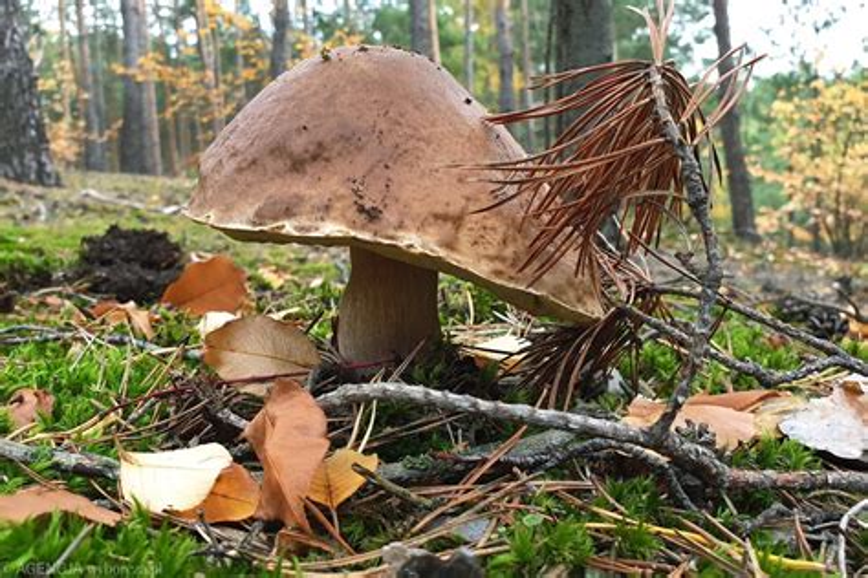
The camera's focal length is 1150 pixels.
Which of the dry brown leaf at 288,450 and the mushroom stem at 385,308 is at the greater distance from the camera?
Answer:
the mushroom stem
distance camera pixel 343,70
In millimeters, please.
Answer:
~434 mm
The yellow leaf at 339,478 is how far from the camera (millimeters)?
Answer:
~375 mm
What's the camera's distance to the mushroom at 381,192 (millimeters)?
Answer:
~397 mm
